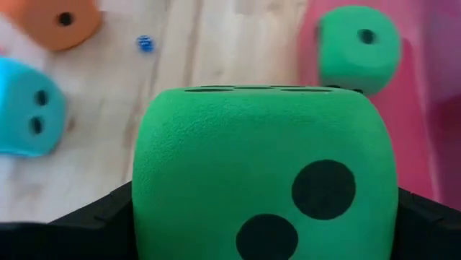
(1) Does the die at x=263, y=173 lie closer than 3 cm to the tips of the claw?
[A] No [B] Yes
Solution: A
